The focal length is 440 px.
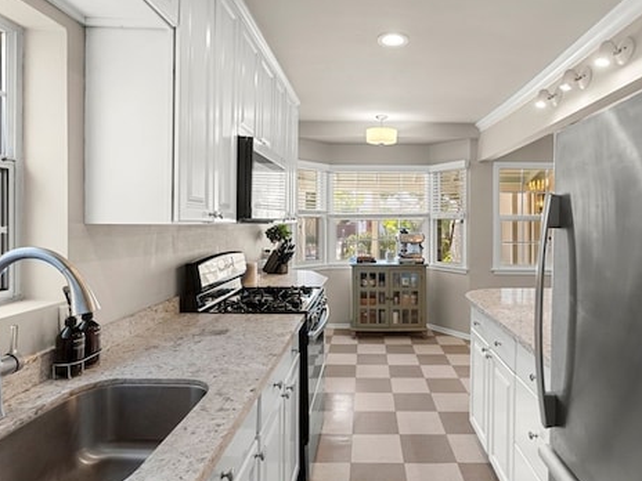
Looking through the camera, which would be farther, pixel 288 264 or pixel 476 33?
pixel 288 264

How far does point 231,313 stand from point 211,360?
2.65 feet

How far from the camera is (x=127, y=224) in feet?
5.84

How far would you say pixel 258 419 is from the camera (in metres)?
1.45

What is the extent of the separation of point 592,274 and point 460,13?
1881mm

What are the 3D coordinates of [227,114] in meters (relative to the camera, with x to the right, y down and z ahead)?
(-0.43, -0.60, 2.08)

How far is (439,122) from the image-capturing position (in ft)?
16.1

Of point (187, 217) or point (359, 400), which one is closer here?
point (187, 217)

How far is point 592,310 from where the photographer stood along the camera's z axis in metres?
0.95

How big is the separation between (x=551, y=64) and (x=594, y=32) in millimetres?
573

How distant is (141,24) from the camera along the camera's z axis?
1519 millimetres

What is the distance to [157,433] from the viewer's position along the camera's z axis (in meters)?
1.39

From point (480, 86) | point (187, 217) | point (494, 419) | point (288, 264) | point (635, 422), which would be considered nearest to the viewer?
point (635, 422)

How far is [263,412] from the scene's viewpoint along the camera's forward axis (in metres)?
1.51

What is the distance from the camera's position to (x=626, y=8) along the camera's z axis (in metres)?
2.07

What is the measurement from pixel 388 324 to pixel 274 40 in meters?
3.60

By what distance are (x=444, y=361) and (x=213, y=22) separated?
12.1 ft

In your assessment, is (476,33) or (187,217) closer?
(187,217)

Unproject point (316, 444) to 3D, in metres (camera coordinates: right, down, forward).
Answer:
(-0.02, 1.22, 2.72)

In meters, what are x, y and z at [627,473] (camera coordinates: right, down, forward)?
(0.60, 0.46, 0.83)

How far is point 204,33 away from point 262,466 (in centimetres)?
163

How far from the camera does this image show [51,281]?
1.53m

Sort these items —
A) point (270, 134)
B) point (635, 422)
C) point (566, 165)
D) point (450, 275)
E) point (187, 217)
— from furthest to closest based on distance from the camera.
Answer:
point (450, 275)
point (270, 134)
point (187, 217)
point (566, 165)
point (635, 422)
